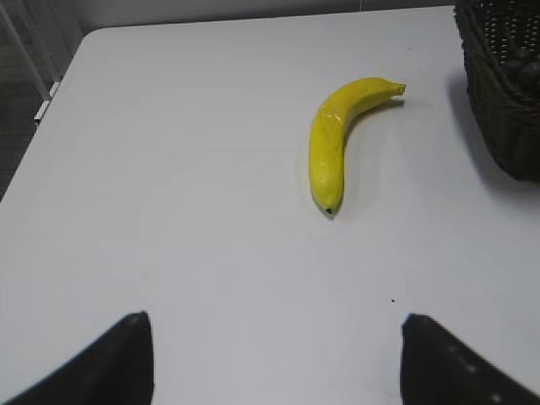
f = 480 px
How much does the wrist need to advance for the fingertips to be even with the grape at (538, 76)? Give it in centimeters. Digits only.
35.7

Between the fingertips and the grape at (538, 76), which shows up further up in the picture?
the grape at (538, 76)

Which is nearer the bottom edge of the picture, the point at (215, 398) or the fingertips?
the point at (215, 398)

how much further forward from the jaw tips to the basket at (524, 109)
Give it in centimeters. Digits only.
26.6

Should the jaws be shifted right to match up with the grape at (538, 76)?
yes

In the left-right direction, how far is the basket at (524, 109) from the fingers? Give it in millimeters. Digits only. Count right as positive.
189

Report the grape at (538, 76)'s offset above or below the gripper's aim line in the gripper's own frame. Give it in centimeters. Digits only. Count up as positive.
3.5

